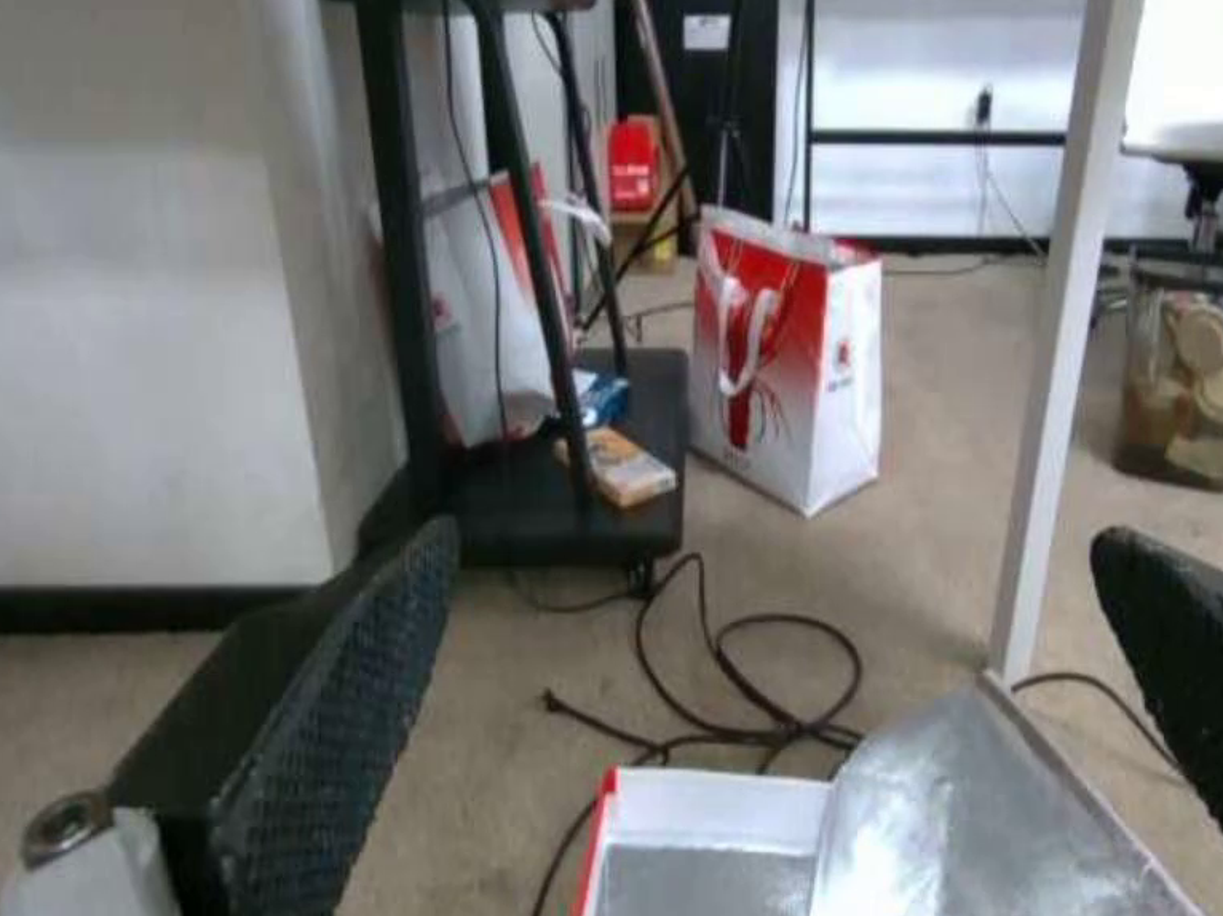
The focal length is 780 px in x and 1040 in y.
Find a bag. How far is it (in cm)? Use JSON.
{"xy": [786, 302], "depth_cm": 117.3}
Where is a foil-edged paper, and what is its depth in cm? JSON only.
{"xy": [1005, 884], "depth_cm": 34.4}
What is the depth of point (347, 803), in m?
0.087
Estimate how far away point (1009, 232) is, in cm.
289.1
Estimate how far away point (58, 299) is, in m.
0.829
